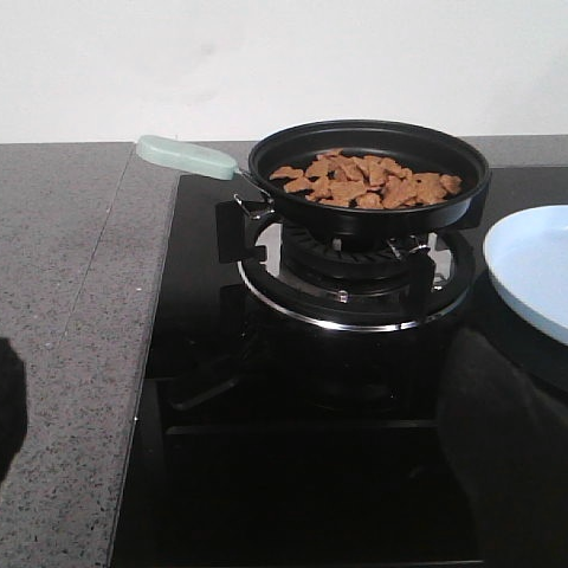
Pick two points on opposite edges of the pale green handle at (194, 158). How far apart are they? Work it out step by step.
Physical span ~ 6.5 cm
Edge pixels: (136, 145), (238, 168)
Apparent span = sqrt((238 - 136)**2 + (168 - 145)**2) = 105 px
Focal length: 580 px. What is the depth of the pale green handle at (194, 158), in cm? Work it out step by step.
Distance = focal length * physical span / apparent span = 580 * 6.5 / 105 = 35.9 cm
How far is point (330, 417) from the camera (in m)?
0.325
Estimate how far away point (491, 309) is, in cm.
40.7
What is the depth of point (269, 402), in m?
0.335
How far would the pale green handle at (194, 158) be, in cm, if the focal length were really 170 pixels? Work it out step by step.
Distance = focal length * physical span / apparent span = 170 * 6.5 / 105 = 10.5 cm
